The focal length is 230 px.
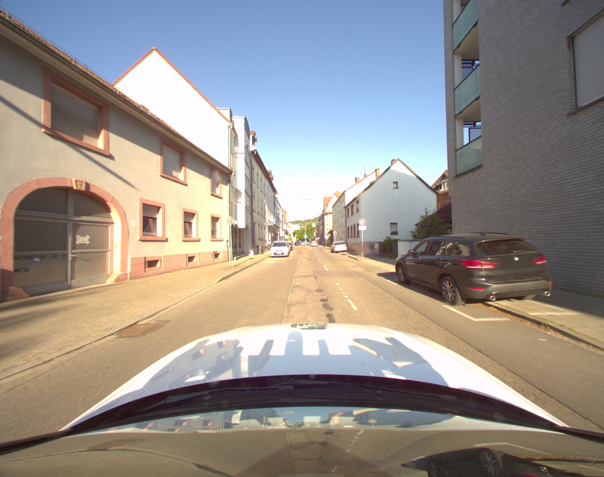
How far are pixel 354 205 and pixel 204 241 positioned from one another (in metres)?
21.6

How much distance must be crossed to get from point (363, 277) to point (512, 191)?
5.70 meters

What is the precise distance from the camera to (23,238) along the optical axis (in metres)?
6.18

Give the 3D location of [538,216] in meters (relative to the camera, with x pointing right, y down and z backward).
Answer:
(6.73, -0.59, -6.55)

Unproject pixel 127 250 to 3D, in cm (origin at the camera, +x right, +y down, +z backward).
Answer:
(-702, 52, -888)

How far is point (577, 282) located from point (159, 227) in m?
14.6

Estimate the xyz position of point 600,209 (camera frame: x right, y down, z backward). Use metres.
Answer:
(6.76, -0.63, -5.19)

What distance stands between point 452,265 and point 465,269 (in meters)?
0.31

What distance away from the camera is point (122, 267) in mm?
8672

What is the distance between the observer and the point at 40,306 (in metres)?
5.09

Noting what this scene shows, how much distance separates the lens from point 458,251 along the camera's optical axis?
5.04 m

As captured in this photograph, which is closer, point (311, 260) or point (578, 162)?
point (578, 162)

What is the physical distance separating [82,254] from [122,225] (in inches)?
62.2

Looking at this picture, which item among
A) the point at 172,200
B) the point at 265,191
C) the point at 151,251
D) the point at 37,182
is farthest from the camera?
the point at 265,191

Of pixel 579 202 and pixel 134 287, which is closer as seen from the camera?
pixel 579 202

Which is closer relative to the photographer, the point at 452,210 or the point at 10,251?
the point at 10,251

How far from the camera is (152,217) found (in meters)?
10.5

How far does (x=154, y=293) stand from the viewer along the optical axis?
6613 mm

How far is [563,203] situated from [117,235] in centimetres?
1420

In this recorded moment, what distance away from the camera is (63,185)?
6.87 m

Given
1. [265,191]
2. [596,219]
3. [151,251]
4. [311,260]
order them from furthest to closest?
[265,191] > [311,260] > [151,251] > [596,219]

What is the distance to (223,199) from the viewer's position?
53.3ft

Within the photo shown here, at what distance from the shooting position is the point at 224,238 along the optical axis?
16.2 m
